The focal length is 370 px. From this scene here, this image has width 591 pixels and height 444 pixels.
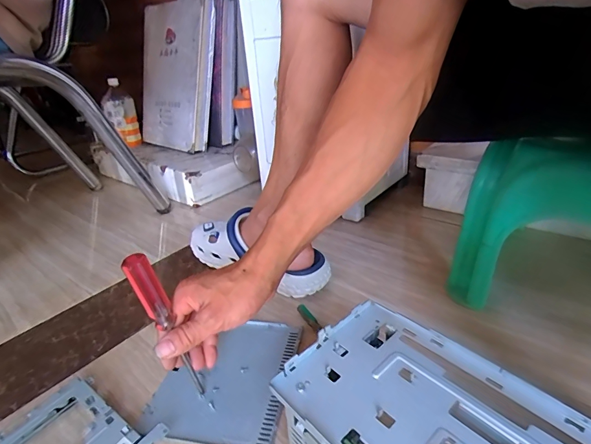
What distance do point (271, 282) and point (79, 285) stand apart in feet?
1.469

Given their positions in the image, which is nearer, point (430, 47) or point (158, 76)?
point (430, 47)

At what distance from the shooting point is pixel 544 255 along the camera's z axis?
63.5 cm

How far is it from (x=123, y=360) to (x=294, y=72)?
0.448 meters

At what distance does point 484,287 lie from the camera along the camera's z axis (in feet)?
1.601

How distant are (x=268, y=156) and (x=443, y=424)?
0.713m

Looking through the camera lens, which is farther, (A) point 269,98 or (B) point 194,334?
(A) point 269,98

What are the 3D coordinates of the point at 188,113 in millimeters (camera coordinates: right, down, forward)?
(-307, -313, 1042)

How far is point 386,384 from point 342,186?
0.195 meters

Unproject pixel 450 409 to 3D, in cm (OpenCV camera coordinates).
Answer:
(9.2, 11.1, 22.2)

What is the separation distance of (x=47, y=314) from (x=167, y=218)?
35.9 cm

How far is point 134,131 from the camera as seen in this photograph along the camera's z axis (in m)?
1.176

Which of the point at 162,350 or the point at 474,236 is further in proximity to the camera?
the point at 474,236

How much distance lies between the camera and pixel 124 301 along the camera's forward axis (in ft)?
1.986

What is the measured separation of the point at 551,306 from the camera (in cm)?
53.0

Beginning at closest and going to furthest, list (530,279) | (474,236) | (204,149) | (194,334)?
1. (194,334)
2. (474,236)
3. (530,279)
4. (204,149)

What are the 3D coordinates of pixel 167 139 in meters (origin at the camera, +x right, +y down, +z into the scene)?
(-0.399, -0.257, 1.132)

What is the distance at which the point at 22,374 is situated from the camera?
0.478m

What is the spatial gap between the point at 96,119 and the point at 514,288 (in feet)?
2.706

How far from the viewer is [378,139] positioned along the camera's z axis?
359 millimetres

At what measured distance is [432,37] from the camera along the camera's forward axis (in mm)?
316

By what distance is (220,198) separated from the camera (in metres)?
0.972

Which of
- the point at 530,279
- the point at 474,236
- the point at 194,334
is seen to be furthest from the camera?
the point at 530,279
